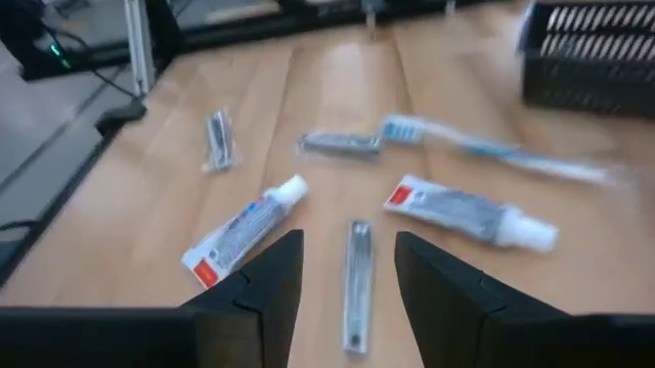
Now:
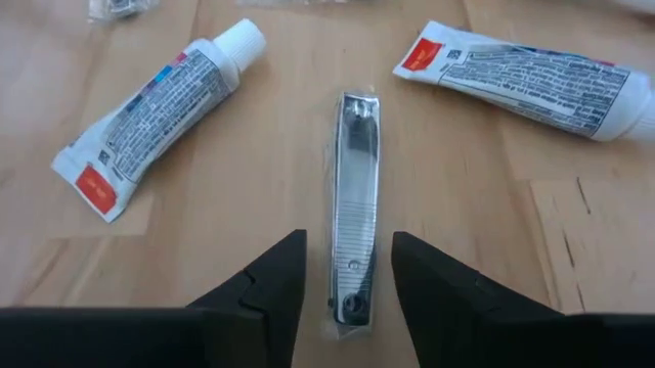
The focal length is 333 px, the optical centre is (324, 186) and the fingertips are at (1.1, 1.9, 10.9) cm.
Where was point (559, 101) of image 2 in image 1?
[474, 224]
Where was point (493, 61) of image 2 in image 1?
[440, 200]
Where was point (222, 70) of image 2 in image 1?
[283, 204]
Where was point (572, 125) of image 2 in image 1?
[483, 238]
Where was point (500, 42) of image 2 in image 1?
[446, 188]
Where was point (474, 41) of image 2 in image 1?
[430, 187]
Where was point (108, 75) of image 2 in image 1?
[212, 204]
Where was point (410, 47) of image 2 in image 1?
[394, 190]
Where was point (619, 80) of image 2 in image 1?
[503, 213]
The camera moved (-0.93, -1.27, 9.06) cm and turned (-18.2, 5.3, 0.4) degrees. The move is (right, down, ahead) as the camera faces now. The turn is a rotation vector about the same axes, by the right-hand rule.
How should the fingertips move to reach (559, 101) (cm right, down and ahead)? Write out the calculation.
Match in image 1: (474, 224)
Lens distortion: small
With the camera's turn undone = (474, 224) rotated by (18.2, -5.3, -0.4) degrees = (440, 117)
Disparity in x = 440 − 559 = -119 px
Pixels from centre = 440 − 324 = 116 px
Depth = (focal length × move right − pixels from centre × move ahead) / disparity = (333 × (-0.93) − 116 × 9.06) / (-119) = (-309.69 − 1050.96) / (-119) = -1360.65 / (-119) = 11.4 cm
Right of the camera ≈ 8.2 cm
Down from the camera ≈ -2.9 cm
Offset = (right, down, depth) − fingertips = (8.2, -2.9, 11.4) − (1.1, 1.9, 10.9) = (7.1, -4.8, 0.5) cm
Would closing now pinch that exact spot? no
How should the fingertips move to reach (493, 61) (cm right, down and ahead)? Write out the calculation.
Match in image 1: (440, 200)
Lens distortion: small
With the camera's turn undone = (440, 200) rotated by (18.2, -5.3, -0.4) degrees = (410, 92)
Disparity in x = 410 − 493 = -83 px
Pixels from centre = 410 − 324 = 86 px
Depth = (focal length × move right − pixels from centre × move ahead) / disparity = (333 × (-0.93) − 86 × 9.06) / (-83) = (-309.69 − 779.16) / (-83) = -1088.85 / (-83) = 13.1 cm
Right of the camera = (x − centre x) × depth / focal length = (493 − 324) × 13.1 / 333 = 6.6 cm
Down from the camera = (y − centre y) × depth / focal length = (61 − 186) × 13.1 / 333 = -4.9 cm
Offset = (right, down, depth) − fingertips = (6.6, -4.9, 13.1) − (1.1, 1.9, 10.9) = (5.5, -6.8, 2.2) cm
Would closing now pinch that exact spot? no
